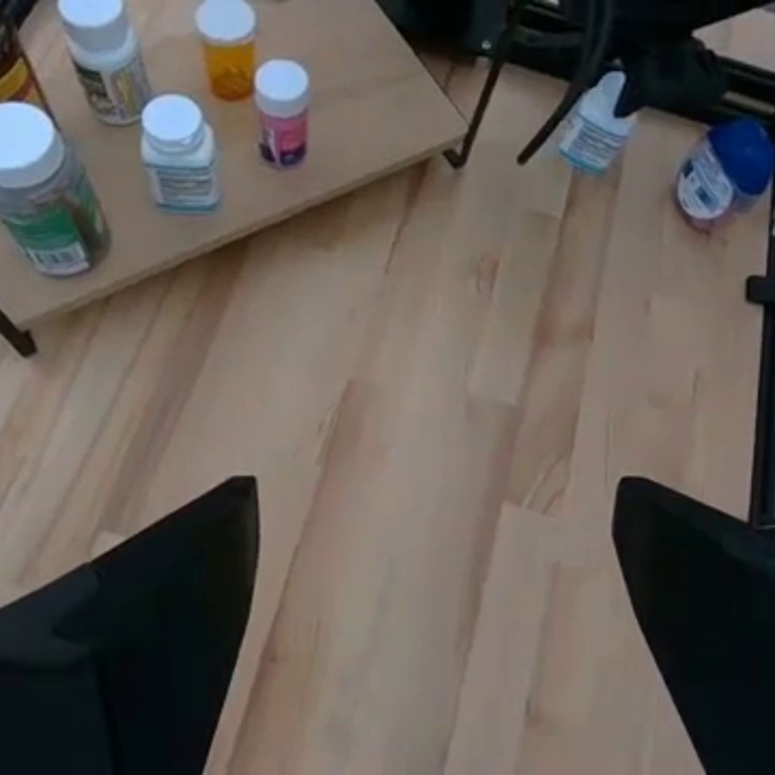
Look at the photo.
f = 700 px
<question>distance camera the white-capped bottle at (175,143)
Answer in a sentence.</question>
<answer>The camera sees the white-capped bottle at (175,143) at a depth of 46.3 centimetres.</answer>
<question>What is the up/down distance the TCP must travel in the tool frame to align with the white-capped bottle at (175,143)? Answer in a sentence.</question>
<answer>To bring the jaws onto the white-capped bottle at (175,143) vertically in the wrist view, the gripper should travel 5.5 centimetres up.</answer>
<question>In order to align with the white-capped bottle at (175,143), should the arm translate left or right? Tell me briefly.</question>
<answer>The white-capped bottle at (175,143) lies to the gripper's left.</answer>
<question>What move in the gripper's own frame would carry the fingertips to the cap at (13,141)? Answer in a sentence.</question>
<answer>The end effector reaches the cap at (13,141) with its fingertips after moving 22.8 centimetres left, 5.7 centimetres up and 33.4 centimetres forward.</answer>
